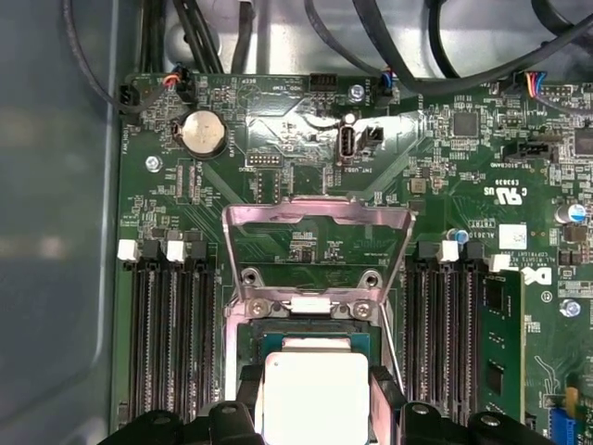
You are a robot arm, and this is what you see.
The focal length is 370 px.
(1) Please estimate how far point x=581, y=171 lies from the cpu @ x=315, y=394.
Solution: 16.0 cm
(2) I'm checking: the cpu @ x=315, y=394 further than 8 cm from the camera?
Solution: Yes
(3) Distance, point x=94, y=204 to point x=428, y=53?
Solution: 17.6 cm
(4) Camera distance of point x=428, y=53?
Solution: 18.7 cm
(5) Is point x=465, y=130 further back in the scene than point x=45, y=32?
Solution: Yes
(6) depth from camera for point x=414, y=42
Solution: 18.8 cm
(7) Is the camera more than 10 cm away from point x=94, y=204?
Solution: Yes
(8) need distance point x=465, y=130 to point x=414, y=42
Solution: 5.5 cm
